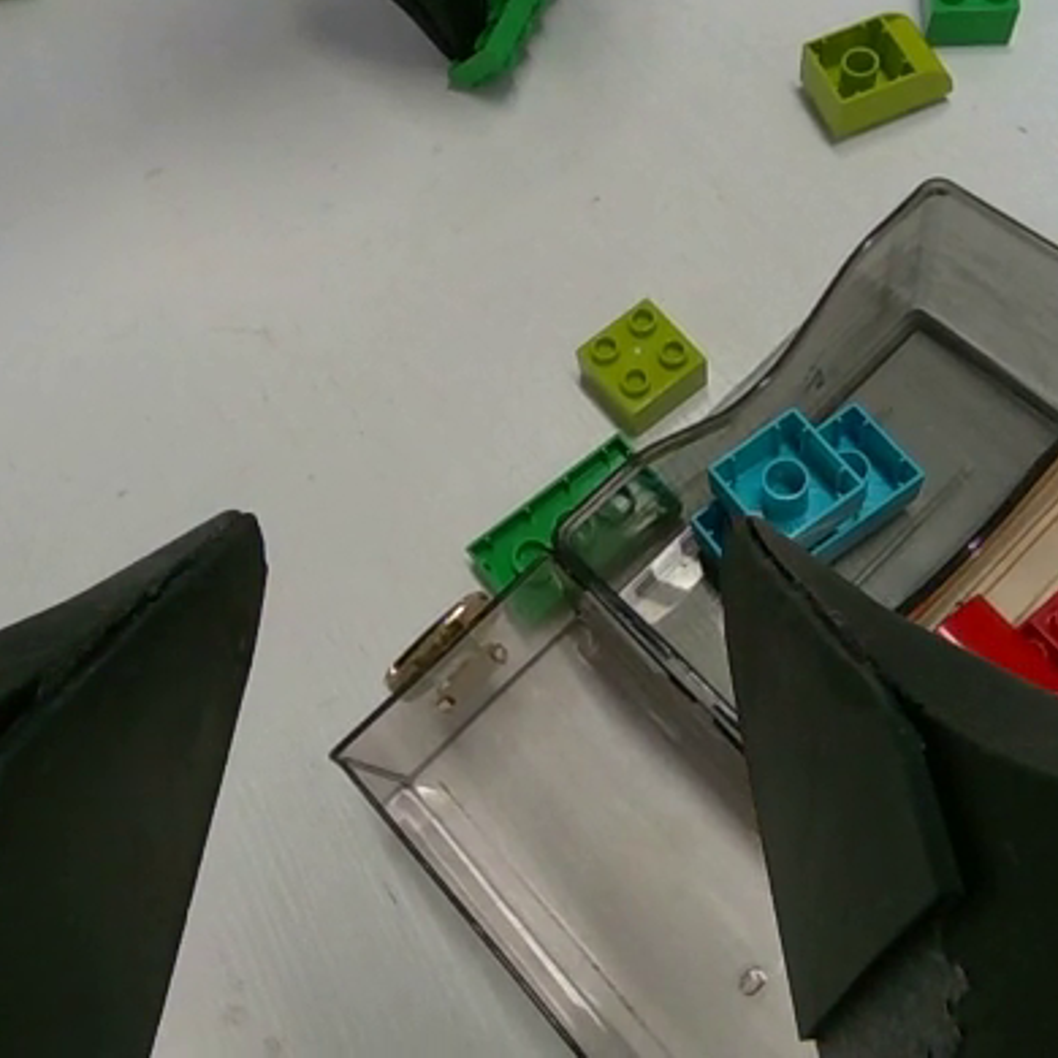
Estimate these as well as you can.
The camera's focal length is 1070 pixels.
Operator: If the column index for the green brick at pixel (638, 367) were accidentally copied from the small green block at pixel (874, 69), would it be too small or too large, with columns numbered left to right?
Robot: Too large
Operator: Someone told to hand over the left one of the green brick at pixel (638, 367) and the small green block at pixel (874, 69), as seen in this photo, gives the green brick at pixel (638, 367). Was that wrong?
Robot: No
